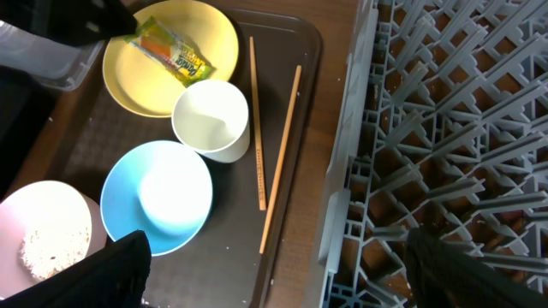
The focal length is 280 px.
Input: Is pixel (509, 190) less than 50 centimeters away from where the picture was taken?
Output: yes
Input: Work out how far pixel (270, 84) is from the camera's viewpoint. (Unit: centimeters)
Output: 37.0 centimeters
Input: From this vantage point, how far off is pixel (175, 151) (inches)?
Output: 12.3 inches
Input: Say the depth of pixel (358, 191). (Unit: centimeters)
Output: 31.3 centimeters
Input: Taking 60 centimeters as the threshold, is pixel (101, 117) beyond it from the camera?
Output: no
